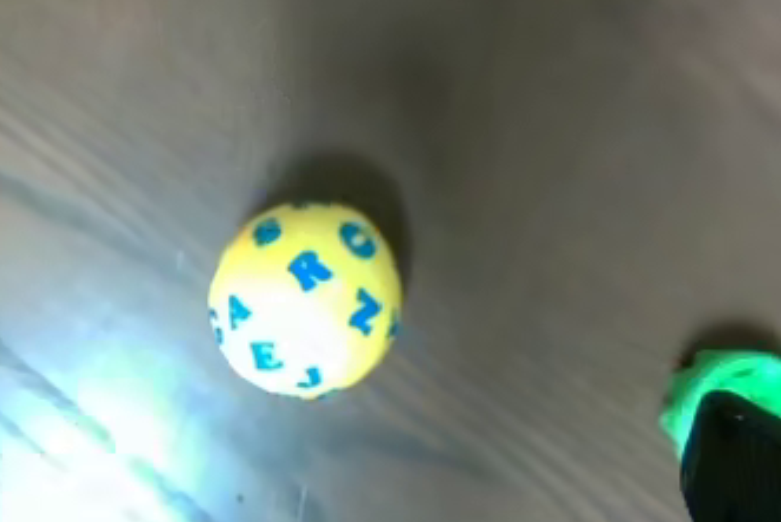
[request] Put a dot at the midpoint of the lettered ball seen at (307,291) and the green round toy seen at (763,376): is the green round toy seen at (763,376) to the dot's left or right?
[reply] right
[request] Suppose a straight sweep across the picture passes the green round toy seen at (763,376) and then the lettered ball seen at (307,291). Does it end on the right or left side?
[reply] left
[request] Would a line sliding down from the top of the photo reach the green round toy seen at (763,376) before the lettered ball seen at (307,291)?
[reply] no
